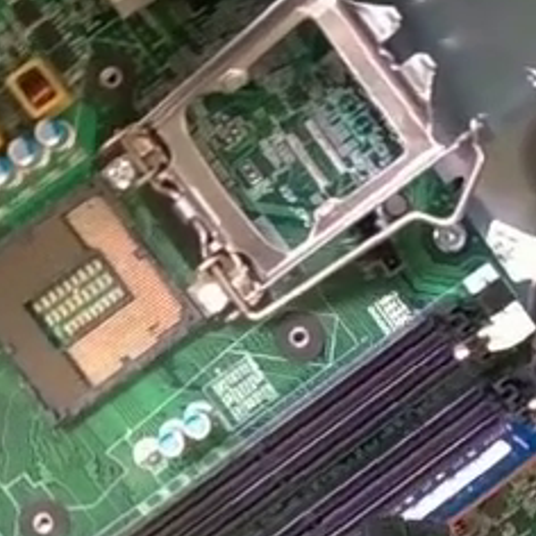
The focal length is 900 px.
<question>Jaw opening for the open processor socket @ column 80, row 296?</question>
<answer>I'd say 3.9 centimeters.</answer>
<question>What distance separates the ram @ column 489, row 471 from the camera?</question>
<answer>19.3 centimeters or so.</answer>
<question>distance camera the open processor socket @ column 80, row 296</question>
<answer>Roughly 21.1 centimeters from the viewpoint.</answer>
